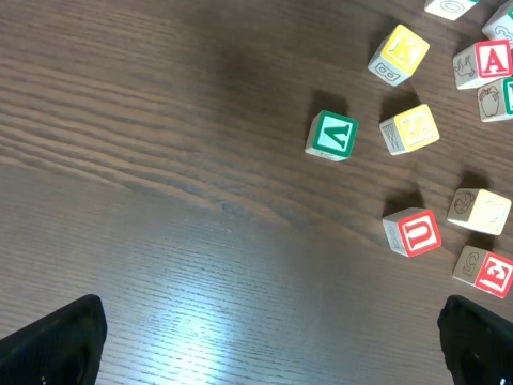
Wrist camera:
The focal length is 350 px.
**how far ahead along the gripper direction is the pale block @ [332, 134]**
0.184 m

**how far ahead along the gripper direction is the yellow block @ [406, 48]**
0.216 m

**Compute the lateral displacement of the yellow block @ [406, 48] from the center of the fingertips.**
Right by 0.105 m

**To point directly at the yellow block @ [406, 48], which way does the arm need to shift in the wrist camera view, upward or downward?**
Up

**For alignment with the pale block @ [332, 134], would you move the gripper left or right?**
Right

